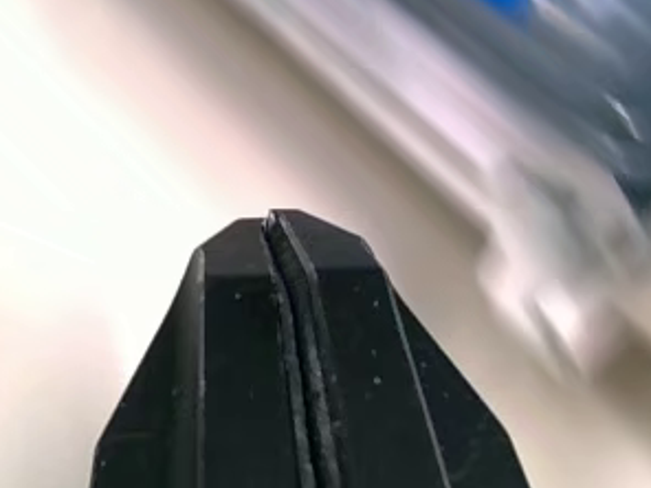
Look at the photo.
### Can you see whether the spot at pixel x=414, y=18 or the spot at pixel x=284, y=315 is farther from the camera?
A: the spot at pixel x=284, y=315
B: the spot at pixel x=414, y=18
B

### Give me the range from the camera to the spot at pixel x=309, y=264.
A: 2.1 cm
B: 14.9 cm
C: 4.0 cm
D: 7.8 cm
D

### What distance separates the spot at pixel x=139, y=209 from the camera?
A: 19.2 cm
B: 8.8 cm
A

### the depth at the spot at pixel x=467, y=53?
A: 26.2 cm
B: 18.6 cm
B

